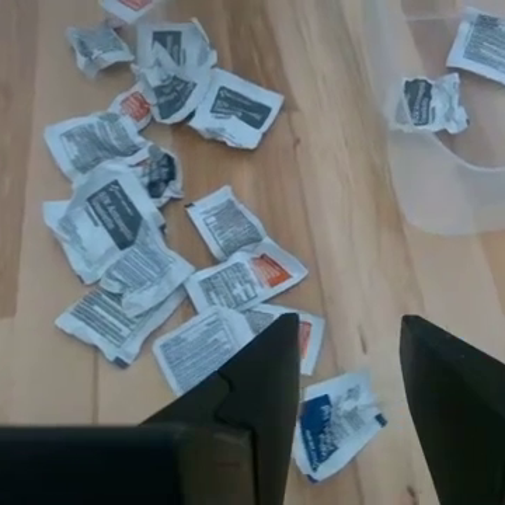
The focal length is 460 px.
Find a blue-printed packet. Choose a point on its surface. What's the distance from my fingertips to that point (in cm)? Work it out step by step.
Where the fingertips would meet: pixel (351, 330), depth ≈ 10.9 cm
Blue-printed packet: pixel (333, 413), depth ≈ 22.5 cm
Forward = object depth − fingertip depth = 22.5 − 10.9 = 11.6 cm
Right of the fingertips ≈ 0.3 cm
Down from the fingertips ≈ 6.1 cm
Straight-line distance = √(forward² + right² + down²) = √(11.6² + 0.3² + 6.1²) = 13.1 cm
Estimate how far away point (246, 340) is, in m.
0.237
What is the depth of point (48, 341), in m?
0.235
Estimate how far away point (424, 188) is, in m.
0.281
